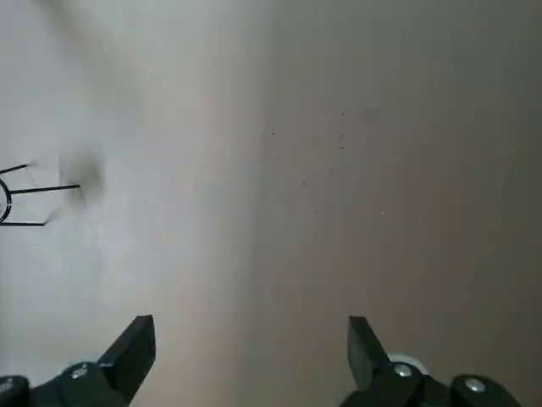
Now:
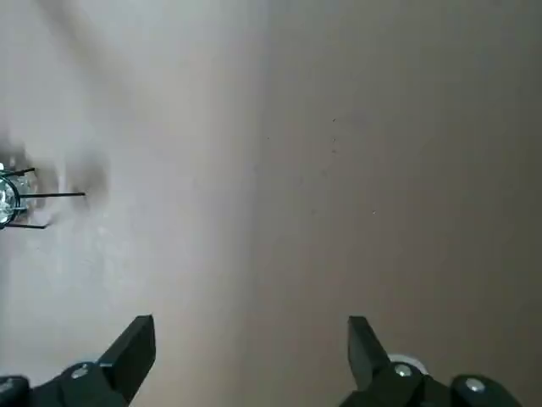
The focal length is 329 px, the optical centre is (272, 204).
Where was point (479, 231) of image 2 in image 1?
[489, 231]
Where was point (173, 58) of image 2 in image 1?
[168, 48]
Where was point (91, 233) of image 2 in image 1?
[87, 230]
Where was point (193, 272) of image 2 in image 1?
[192, 270]
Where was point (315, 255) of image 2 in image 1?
[317, 254]
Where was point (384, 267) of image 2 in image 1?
[388, 267]
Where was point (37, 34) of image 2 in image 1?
[25, 20]
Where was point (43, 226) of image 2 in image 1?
[41, 224]
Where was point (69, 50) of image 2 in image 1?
[60, 38]
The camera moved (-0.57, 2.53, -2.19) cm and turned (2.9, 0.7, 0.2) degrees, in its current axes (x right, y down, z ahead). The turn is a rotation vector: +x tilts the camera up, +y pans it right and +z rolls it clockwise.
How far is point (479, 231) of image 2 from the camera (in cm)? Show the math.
Same point in image 1: (489, 231)
Lens distortion: small
With the camera's turn undone = (489, 231) rotated by (-2.9, -0.7, -0.2) degrees = (485, 247)
Parallax in y = 247 - 231 = 16 px
Pixels from centre = 247 - 204 = 43 px
Depth = (focal length × move down - pixels from centre × move ahead) / parallax = (329 × 2.53 - 43 × (-2.19)) / 16 = (832.37 - (-94.17)) / 16 = 926.54 / 16 = 57.9 cm
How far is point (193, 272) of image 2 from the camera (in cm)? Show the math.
Same point in image 1: (192, 270)
Lens distortion: small
With the camera's turn undone = (192, 270) rotated by (-2.9, -0.7, -0.2) degrees = (187, 288)
Parallax in y = 288 - 272 = 16 px
Pixels from centre = 288 - 204 = 84 px
Depth = (focal length × move down - pixels from centre × move ahead) / parallax = (329 × 2.53 - 84 × (-2.19)) / 16 = (832.37 - (-183.96)) / 16 = 1016.33 / 16 = 63.5 cm
